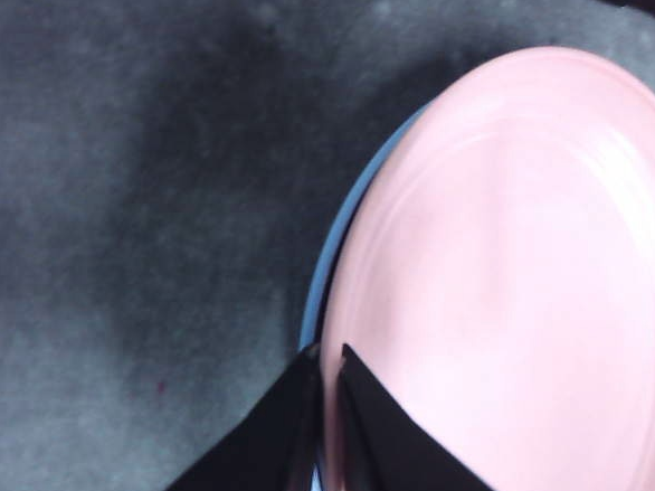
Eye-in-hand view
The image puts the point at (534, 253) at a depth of 17 centimetres.
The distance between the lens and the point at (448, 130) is 15 centimetres.
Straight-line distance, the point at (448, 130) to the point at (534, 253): 6 centimetres.
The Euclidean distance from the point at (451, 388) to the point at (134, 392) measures 9 centimetres.
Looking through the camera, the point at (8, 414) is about 13 centimetres away.
